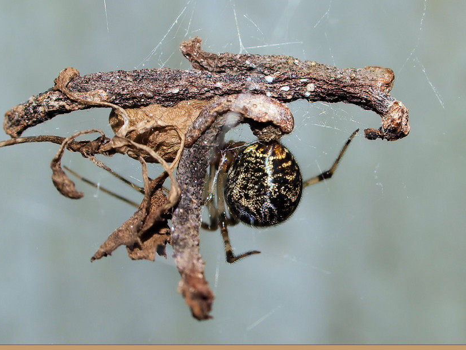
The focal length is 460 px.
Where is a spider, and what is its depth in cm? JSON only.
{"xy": [248, 186], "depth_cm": 2.9}
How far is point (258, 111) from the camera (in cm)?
2.3
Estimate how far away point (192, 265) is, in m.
0.02
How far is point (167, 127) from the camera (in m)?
0.03
